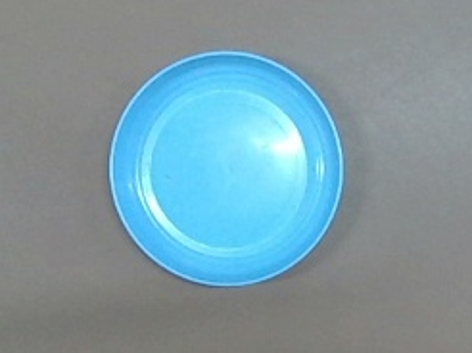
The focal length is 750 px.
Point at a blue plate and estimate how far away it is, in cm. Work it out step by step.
Position in the image: (225, 160)
Edges: (110, 168), (342, 168)
Span in the image = 342 - 110 = 232 px
Real span ≈ 19.7 cm
Depth = focal length × real span / span in the image = 750 × 19.7 / 232 = 63.7 cm
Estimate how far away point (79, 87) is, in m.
0.645
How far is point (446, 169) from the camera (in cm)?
64.5
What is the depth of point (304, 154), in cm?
63.8
